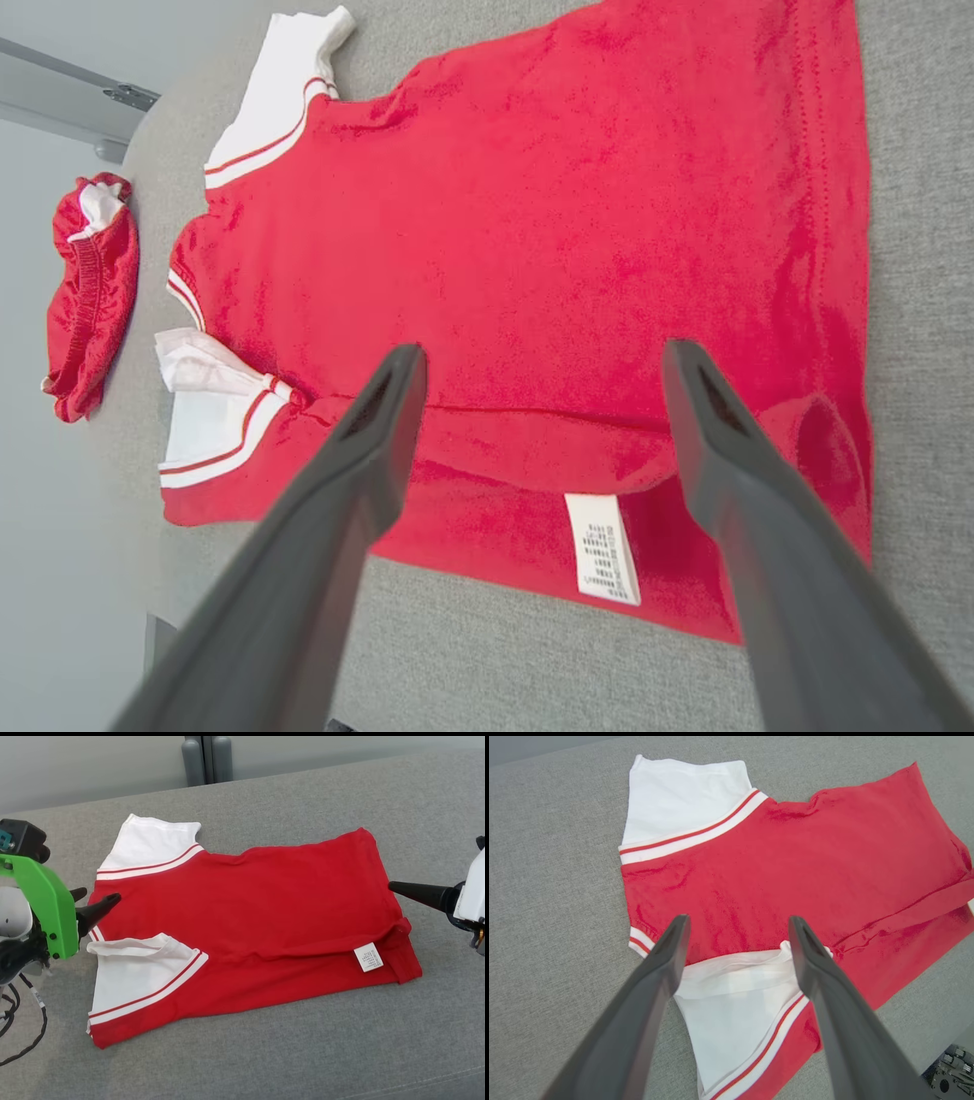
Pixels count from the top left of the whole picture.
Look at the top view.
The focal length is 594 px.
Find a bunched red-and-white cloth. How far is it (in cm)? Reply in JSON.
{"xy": [92, 299], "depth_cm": 54.2}
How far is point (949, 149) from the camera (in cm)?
16.3
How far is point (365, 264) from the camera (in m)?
0.312
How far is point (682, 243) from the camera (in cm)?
20.3
